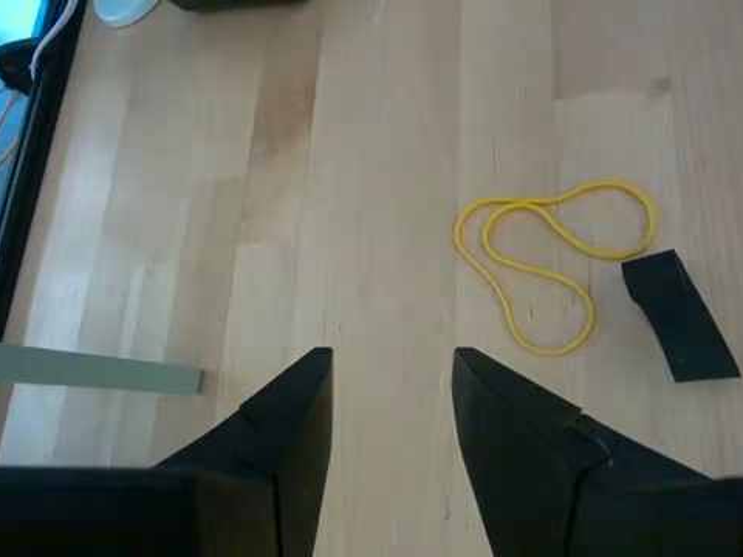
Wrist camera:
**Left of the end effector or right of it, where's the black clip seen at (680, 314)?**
From what I can see, right.

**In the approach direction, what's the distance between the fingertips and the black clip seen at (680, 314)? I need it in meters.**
Roughly 0.069 meters.

